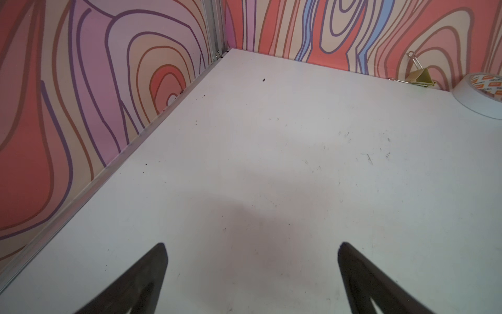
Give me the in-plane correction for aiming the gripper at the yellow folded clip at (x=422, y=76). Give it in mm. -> 321mm right and 62mm up, then it's aligned.
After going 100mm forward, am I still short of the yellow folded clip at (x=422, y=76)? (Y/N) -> Y.
